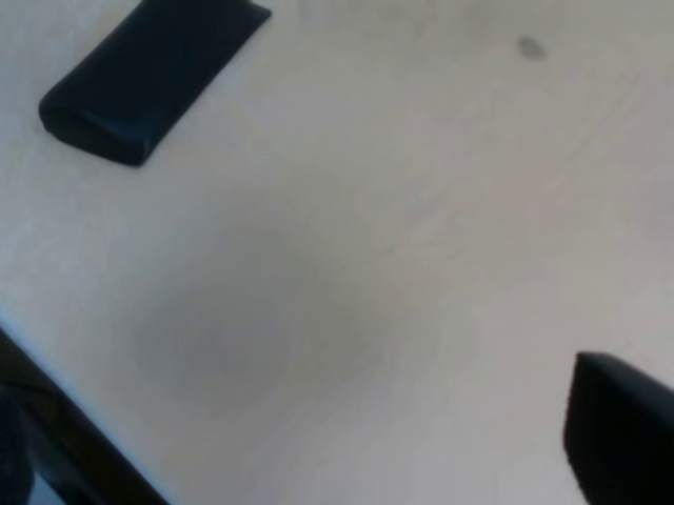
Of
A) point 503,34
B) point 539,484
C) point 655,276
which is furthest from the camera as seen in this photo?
point 503,34

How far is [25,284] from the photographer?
377 millimetres

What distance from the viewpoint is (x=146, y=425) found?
1.132 ft

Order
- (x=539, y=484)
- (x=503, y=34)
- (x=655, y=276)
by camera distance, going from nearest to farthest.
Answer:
(x=539, y=484) → (x=655, y=276) → (x=503, y=34)

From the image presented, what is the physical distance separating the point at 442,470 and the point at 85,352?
205mm

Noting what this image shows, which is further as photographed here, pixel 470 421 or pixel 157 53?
pixel 157 53

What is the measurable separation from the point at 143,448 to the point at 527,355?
216mm

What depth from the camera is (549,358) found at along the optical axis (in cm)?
37.1

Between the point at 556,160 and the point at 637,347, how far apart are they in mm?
132

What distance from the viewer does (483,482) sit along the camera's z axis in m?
0.340

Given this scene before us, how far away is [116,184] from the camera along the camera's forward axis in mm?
409

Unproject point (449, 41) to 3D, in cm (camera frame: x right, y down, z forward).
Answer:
(7.7, -16.3, 47.3)

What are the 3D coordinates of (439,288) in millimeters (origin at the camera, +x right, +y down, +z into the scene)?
(58, 14, 387)

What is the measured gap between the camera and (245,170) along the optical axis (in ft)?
1.371

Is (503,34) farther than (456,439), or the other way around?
(503,34)

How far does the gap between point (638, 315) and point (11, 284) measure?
36.6cm

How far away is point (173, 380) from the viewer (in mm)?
356

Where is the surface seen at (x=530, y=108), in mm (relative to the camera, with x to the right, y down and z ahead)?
(129, -108, 449)

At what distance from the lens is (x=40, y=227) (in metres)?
0.393

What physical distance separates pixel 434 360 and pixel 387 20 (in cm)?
26.1

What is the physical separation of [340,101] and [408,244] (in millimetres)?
118

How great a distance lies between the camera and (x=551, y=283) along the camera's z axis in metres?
0.392

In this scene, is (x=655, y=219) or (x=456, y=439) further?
(x=655, y=219)
